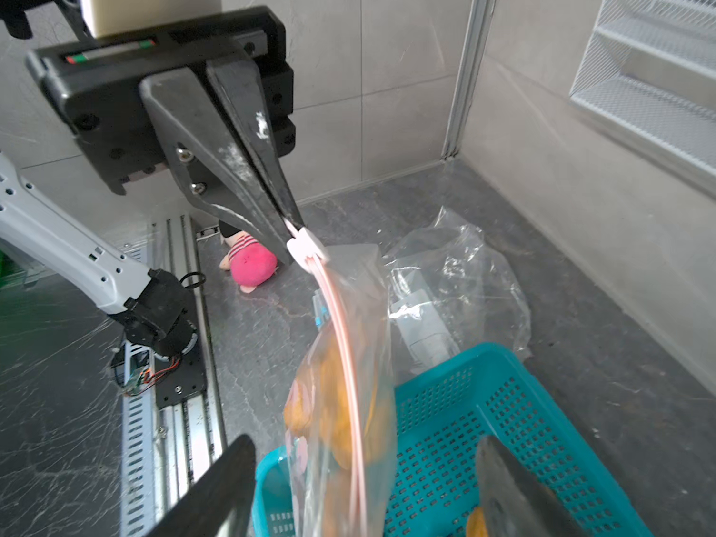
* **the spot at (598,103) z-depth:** 44.4 centimetres.
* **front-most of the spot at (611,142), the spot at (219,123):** The spot at (219,123).
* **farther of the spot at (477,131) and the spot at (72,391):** The spot at (477,131).
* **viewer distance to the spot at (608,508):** 32.4 centimetres.
